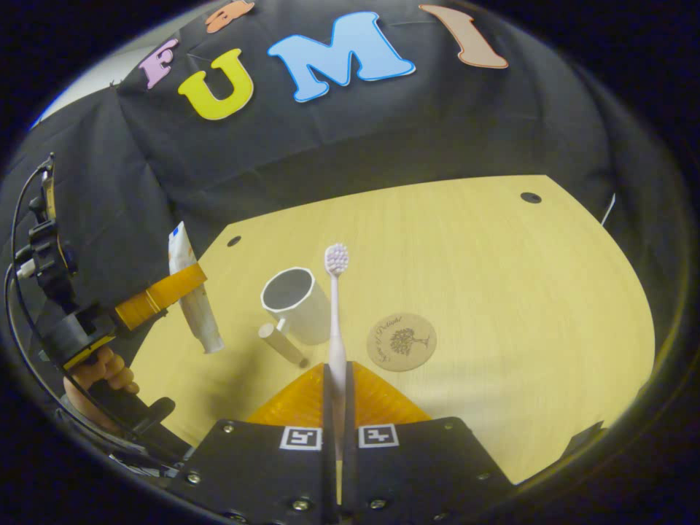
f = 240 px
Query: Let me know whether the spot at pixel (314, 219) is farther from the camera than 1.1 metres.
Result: no
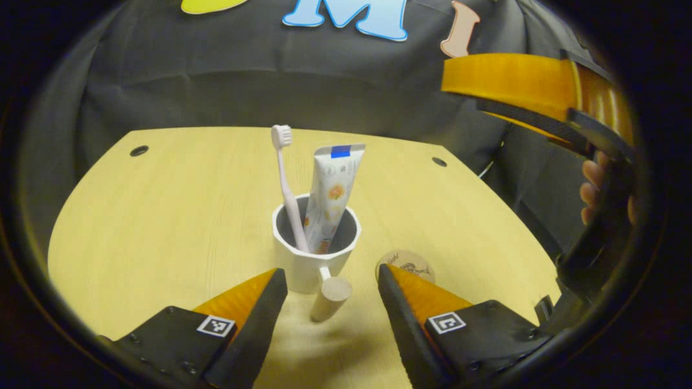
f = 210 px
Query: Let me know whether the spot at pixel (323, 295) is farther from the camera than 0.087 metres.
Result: yes
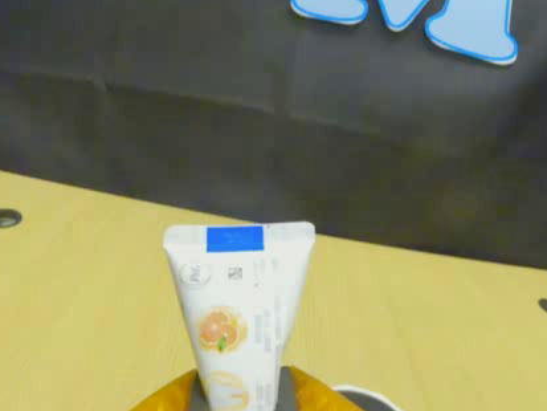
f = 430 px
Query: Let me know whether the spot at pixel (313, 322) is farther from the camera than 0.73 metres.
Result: no
